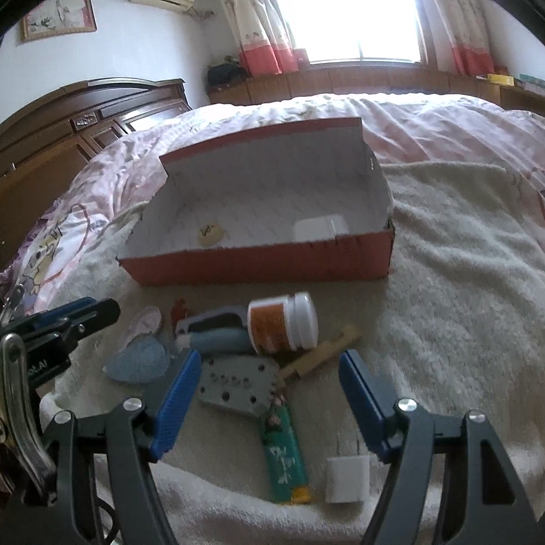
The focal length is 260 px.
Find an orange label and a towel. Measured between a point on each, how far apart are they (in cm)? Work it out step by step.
Orange label: pixel (266, 320), depth ≈ 16.9 cm
Towel: pixel (471, 322), depth ≈ 15.5 cm
Difference in the image plane ≈ 16.2 cm
Depth difference = 16.9 - 15.5 = 1.4 cm
Total distance = √(difference in the image plane² + depth difference²) = √(16.2² + 1.4²) = 16.3 cm
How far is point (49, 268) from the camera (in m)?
0.384
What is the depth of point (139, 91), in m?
1.142
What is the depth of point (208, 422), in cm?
17.1
